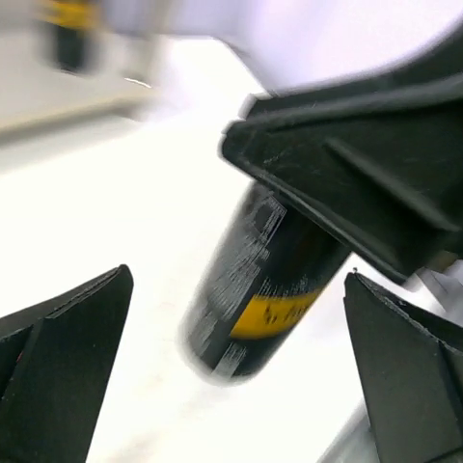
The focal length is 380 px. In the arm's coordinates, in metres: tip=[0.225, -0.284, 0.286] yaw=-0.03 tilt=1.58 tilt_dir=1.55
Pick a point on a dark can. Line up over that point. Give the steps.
Dark can: pixel (276, 262)
Where the gripper would land: (107, 426)
Error right in the picture ≈ 0.014 m
Error up in the picture ≈ 0.007 m
Picture right, in the arm's axes = (cos(yaw), sin(yaw)) = (cos(-0.03), sin(-0.03)) = (1.000, -0.030)
Picture up, in the arm's axes = (-sin(yaw), cos(yaw)) = (0.030, 1.000)
Move = error right × picture right + error up × picture up = 0.014 × (1.000, -0.030) + 0.007 × (0.030, 1.000) = (0.014, 0.007) m
New position = tip + move = (0.225, -0.284) + (0.014, 0.007) = (0.239, -0.277) m
Length of the move = √(0.014² + 0.007²) = 0.016 m
Lined up to begin with (within 0.02 m)? 0.016 < 0.02, so yes
